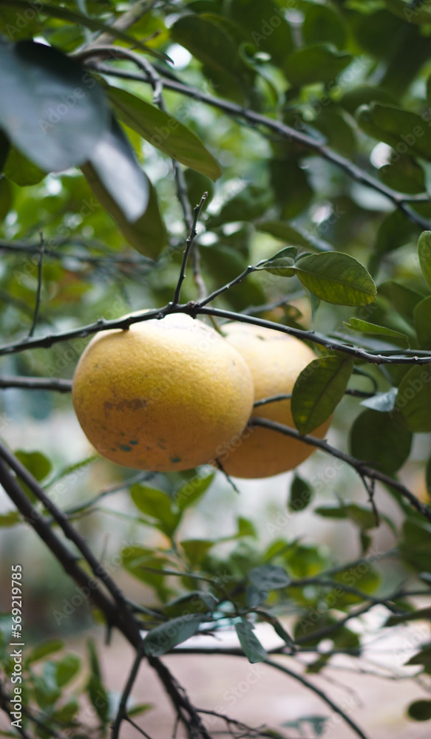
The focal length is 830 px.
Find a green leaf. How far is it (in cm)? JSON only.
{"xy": [163, 131], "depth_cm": 52.5}
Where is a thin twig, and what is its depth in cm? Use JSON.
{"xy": [188, 248], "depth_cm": 51.6}
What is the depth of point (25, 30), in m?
0.589
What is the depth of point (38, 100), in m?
0.396
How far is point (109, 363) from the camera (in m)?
0.594
